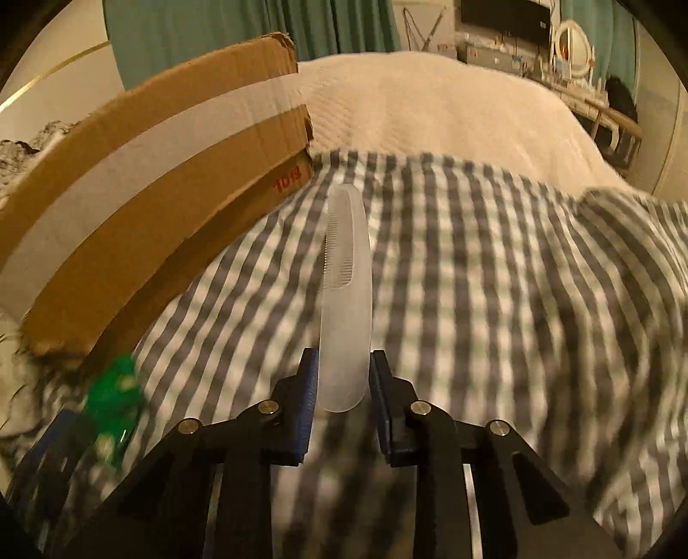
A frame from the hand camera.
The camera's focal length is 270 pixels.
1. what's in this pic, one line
A gripper with a pale comb between its jaws above a checked cloth, with cardboard to the left and a bedroom-like space behind.
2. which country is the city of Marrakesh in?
Marrakesh is in Morocco.
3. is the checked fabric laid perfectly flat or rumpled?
rumpled, with folds on the right
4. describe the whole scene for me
A two-jawed gripper is over a black-and-white checked cloth, with a pale translucent comb between its jaw tips. A brown cardboard piece with a light stripe stands on the left, next to a shiny green item lower down. Behind are a cream textured cover, green curtains, a dark screen and a small table with a round white mirror.
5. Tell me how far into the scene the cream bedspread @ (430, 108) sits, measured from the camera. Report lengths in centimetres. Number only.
26.5
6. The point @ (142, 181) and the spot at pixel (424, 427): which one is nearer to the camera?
spot at pixel (424, 427)
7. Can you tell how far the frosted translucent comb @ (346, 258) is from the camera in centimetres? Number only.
15.0
